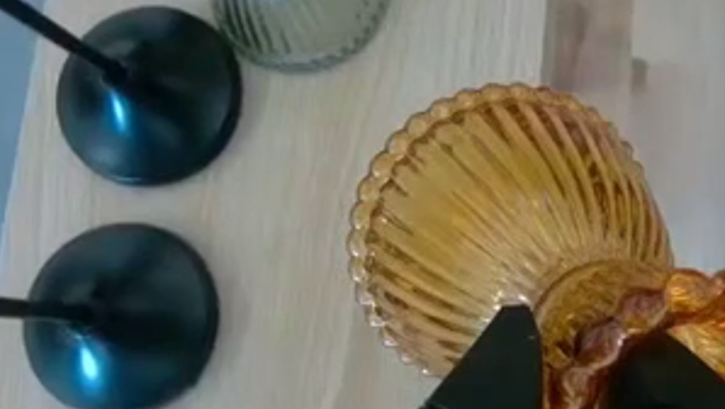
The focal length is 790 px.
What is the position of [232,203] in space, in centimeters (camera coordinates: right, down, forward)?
(-4.6, 0.0, 30.2)

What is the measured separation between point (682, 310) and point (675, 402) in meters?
0.026

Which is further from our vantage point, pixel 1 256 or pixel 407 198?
pixel 1 256

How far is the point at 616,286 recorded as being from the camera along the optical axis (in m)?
0.107

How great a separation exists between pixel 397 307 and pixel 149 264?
0.534ft

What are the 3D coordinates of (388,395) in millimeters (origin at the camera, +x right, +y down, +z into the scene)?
(10, 67, 279)

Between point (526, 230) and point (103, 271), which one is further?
point (103, 271)

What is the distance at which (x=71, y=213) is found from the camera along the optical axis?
0.312m

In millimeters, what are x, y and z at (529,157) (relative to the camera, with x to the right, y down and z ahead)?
(30, -9, 140)

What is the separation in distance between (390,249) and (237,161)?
165 mm

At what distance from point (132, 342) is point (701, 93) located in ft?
1.035

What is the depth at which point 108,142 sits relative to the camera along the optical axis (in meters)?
0.299

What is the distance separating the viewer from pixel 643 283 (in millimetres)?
103

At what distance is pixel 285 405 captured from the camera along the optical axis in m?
0.286

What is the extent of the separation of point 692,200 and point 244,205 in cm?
24.5

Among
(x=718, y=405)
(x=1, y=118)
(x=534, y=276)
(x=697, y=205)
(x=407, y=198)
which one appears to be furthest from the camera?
(x=1, y=118)

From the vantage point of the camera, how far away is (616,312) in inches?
3.80

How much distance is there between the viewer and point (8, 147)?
1.447 metres

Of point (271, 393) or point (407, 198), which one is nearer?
point (407, 198)

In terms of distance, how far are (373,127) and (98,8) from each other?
0.387 ft

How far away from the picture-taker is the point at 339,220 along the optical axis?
29.4cm

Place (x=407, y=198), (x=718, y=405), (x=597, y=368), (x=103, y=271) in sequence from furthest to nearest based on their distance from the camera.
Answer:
(x=103, y=271)
(x=407, y=198)
(x=597, y=368)
(x=718, y=405)

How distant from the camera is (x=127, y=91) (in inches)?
11.49
